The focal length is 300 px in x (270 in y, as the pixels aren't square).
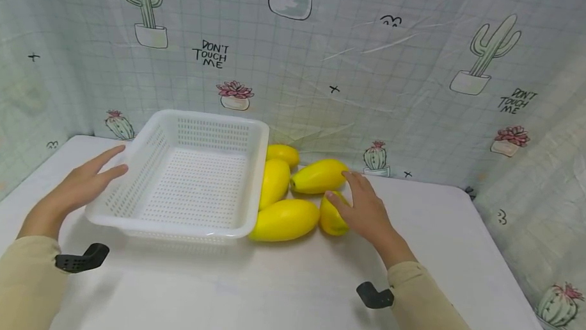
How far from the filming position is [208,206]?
621mm

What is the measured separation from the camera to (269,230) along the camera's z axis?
1.876ft

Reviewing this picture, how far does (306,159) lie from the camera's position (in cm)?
77.7

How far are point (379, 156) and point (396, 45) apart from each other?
302 millimetres

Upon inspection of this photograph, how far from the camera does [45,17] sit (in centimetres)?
53.6

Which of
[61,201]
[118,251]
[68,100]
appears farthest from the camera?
[68,100]

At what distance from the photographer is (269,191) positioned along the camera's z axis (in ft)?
2.013

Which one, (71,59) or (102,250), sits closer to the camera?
(102,250)

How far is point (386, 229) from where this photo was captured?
481 mm

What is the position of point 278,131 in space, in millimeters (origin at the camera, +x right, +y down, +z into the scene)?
(-35, -88, 712)

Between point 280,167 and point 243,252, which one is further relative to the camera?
point 280,167

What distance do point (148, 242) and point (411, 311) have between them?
432mm

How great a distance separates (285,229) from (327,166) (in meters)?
0.182

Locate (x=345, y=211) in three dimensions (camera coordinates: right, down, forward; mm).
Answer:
(86, 84, 507)

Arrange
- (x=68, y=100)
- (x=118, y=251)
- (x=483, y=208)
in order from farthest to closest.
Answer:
(x=483, y=208) → (x=68, y=100) → (x=118, y=251)

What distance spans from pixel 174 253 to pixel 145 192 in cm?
16.4

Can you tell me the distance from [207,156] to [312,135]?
10.28 inches

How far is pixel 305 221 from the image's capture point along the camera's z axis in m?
0.591

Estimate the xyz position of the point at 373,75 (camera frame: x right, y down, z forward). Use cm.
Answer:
(16.2, -20.1, 60.4)

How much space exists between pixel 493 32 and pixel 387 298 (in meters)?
0.512

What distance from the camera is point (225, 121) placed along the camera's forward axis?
714 millimetres

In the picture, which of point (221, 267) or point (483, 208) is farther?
point (483, 208)

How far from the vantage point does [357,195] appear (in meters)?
0.522
